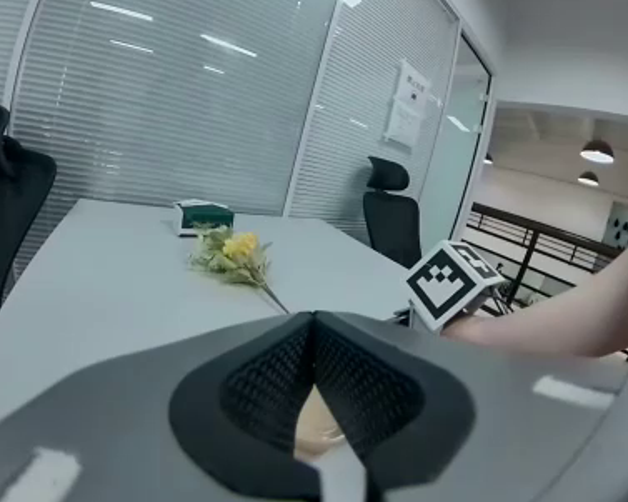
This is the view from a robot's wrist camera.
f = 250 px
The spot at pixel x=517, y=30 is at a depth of 1.65 m.
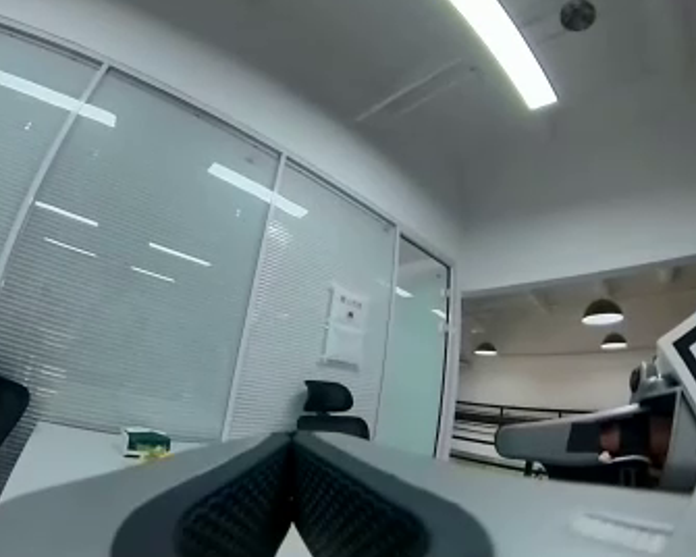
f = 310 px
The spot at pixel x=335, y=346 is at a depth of 1.90 m.
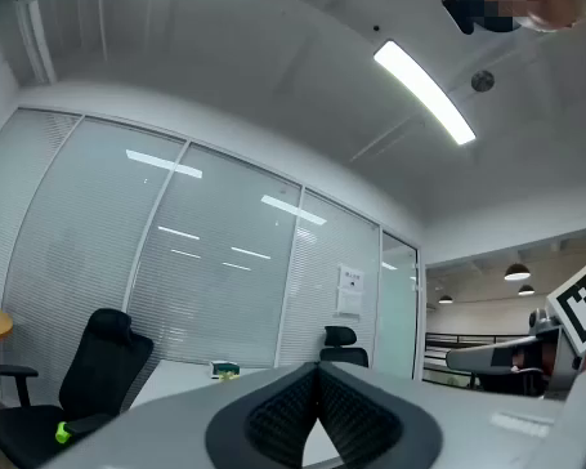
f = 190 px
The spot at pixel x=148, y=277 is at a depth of 1.14 m.
